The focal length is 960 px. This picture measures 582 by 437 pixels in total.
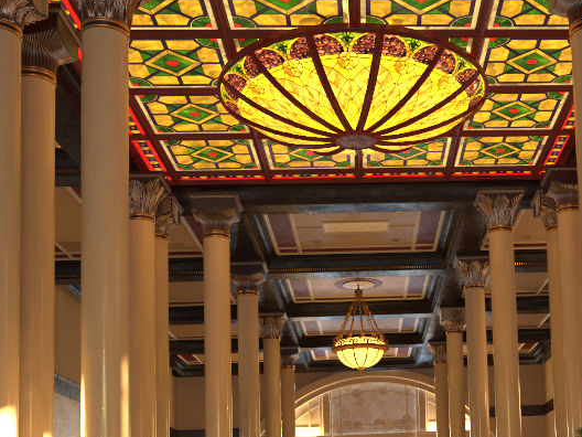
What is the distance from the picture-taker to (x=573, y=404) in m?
11.8

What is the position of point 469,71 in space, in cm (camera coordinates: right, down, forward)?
(186, -155, 1049)

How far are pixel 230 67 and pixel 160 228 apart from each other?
3746mm

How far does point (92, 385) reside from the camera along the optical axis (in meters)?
7.49

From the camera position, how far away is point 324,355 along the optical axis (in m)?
28.1

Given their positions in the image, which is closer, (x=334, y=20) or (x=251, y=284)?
(x=334, y=20)

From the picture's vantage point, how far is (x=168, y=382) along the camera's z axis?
13.2 meters

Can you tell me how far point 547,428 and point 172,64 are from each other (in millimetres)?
20714

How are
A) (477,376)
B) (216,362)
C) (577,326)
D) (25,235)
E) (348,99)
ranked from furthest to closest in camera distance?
(477,376) → (216,362) → (577,326) → (348,99) → (25,235)

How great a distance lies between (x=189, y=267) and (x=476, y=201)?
6158 mm

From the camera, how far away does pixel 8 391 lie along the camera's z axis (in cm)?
759

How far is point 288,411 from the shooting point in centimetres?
2434

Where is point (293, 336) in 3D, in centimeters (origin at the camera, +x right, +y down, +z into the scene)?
(5, 281, 2358)

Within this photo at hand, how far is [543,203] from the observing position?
1333cm

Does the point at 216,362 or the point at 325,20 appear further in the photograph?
the point at 216,362

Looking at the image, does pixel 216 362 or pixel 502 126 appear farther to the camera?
pixel 216 362

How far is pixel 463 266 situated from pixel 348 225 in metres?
2.22

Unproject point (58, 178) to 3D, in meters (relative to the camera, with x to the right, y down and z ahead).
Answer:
(-2.89, -0.44, 13.24)

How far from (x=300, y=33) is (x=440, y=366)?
1585 cm

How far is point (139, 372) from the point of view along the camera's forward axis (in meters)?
12.3

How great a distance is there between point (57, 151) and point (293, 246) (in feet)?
17.3

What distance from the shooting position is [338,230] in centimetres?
1636

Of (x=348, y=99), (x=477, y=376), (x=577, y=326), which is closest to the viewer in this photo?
(x=348, y=99)
